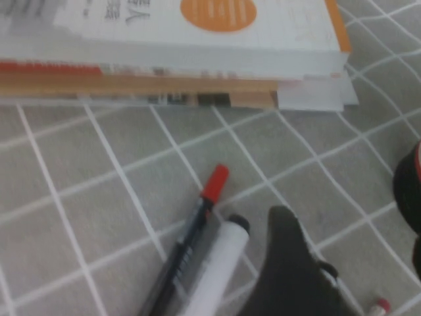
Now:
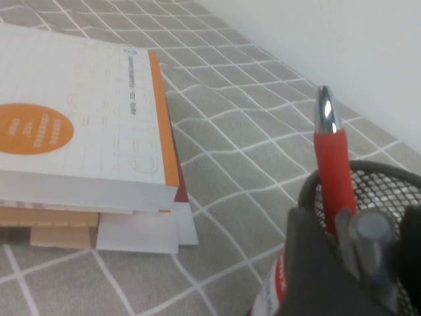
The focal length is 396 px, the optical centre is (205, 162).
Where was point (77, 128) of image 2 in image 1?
[258, 5]
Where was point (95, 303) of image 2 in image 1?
[286, 147]
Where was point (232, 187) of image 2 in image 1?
[384, 52]
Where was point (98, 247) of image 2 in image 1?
[280, 107]
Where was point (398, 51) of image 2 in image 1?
out of view
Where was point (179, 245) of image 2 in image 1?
[344, 105]
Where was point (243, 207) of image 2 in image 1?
[395, 70]
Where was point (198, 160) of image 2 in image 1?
[349, 27]
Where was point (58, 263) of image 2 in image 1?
[253, 119]
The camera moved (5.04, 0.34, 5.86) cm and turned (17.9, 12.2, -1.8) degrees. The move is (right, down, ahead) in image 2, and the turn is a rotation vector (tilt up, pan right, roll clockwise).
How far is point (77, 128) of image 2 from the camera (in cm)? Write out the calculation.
Match in image 1: (258, 5)
Lens distortion: small
Corrected for the turn = (258, 5) rotated by (-17.9, -12.2, 1.8) degrees = (175, 137)
Disparity in x = 175 - 77 = 98 px
Pixels from centre = 175 - 205 = -30 px
Depth = (focal length * move right - pixels from centre * move ahead) / disparity = (396 * 5.04 - (-30) * 5.86) / 98 = (1995.84 - (-175.8)) / 98 = 2171.64 / 98 = 22.2 cm
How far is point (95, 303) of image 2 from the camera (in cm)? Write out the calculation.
Match in image 1: (286, 147)
Lens distortion: small
Corrected for the turn = (286, 147) rotated by (-17.9, -12.2, 1.8) degrees = (200, 274)
Disparity in x = 200 - 95 = 105 px
Pixels from centre = 200 - 205 = -5 px
Depth = (focal length * move right - pixels from centre * move ahead) / disparity = (396 * 5.04 - (-5) * 5.86) / 105 = (1995.84 - (-29.3)) / 105 = 2025.14 / 105 = 19.3 cm
